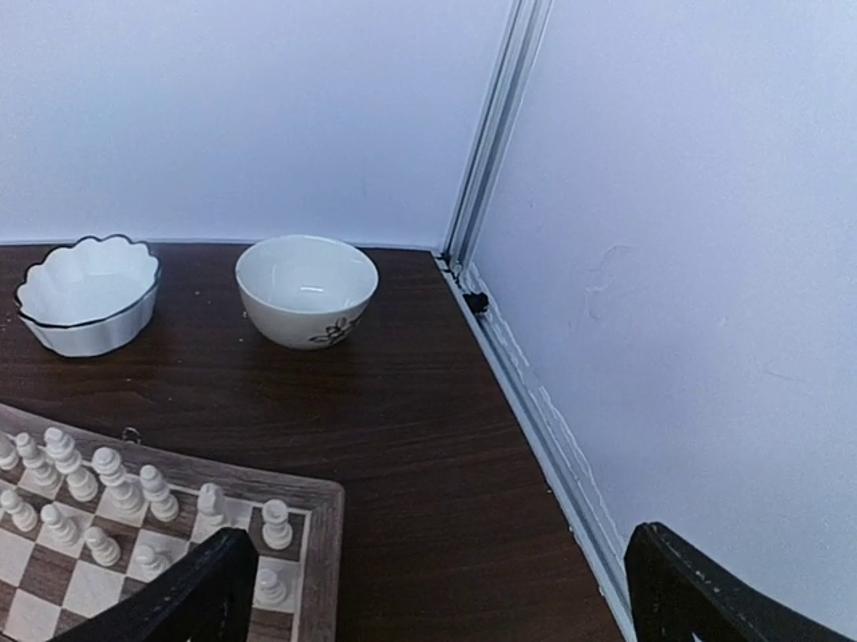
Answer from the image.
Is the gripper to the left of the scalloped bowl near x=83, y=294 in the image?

no

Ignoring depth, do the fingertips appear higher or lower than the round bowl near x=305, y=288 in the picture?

In the picture, the fingertips appear lower than the round bowl near x=305, y=288.

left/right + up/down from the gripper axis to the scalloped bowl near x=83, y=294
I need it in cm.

Go 33.2 centimetres left and 2.9 centimetres down.

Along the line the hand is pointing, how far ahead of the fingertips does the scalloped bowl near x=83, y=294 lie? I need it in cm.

25.4 centimetres along the approach axis.

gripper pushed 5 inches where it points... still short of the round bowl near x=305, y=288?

yes

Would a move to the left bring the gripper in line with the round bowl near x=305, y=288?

yes

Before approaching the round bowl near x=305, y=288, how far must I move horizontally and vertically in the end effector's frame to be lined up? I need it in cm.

You'd move 12.0 centimetres left and 5.0 centimetres down.

